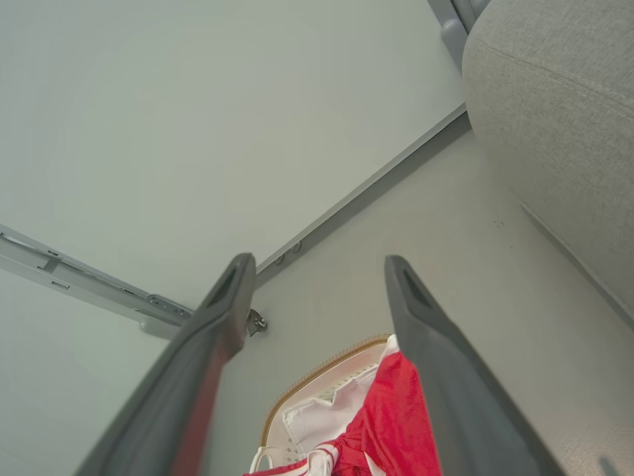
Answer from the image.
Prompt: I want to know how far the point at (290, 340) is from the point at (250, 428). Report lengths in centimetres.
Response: It comes to 20.9 centimetres.

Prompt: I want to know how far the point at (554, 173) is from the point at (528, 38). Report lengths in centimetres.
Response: It comes to 11.7 centimetres.

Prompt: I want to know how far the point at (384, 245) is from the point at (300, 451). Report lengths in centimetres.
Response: It comes to 42.6 centimetres.

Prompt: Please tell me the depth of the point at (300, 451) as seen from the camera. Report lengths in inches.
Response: I'd say 19.6 inches.

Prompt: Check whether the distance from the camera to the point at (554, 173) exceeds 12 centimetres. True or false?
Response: True.

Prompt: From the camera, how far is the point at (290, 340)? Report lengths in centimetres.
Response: Close to 77.5 centimetres.

